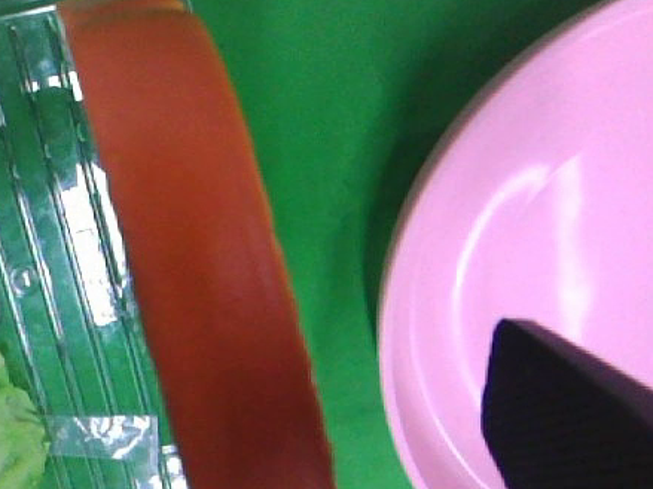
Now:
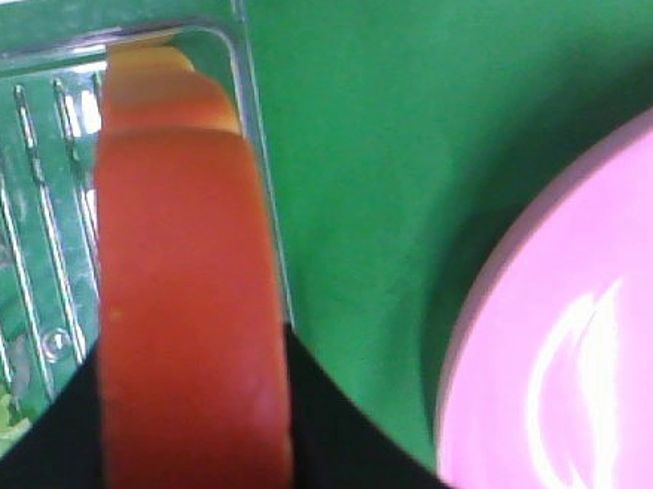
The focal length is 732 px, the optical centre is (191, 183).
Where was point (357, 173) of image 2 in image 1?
[297, 103]
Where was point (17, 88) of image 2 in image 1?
out of view
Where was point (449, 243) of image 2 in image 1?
[384, 165]
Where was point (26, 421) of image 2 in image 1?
out of view
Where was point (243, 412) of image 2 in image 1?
moved
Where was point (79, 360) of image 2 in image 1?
[46, 295]
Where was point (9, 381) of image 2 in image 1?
out of view
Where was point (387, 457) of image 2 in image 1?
on the gripper
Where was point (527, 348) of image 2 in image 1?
[456, 256]
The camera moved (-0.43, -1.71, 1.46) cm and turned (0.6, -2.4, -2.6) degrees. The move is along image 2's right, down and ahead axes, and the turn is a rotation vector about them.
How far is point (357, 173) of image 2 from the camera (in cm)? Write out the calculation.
Match in image 1: (297, 103)
Lens distortion: small
Without the rotation = (297, 103) rotated by (-0.6, 2.4, 2.6) degrees = (332, 116)
Disparity in y = 116 - 173 = -57 px
Pixels from centre = 116 - 183 = -67 px
Depth = (focal length · move down - pixels from centre · move ahead) / disparity = (732 · (-1.71) - (-67) · 1.46) / (-57) = (-1251.72 - (-97.82)) / (-57) = -1153.9 / (-57) = 20.2 cm
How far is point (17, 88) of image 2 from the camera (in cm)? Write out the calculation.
Match in image 1: out of view, so can't triangulate
Estimated depth ≈ 20.1 cm
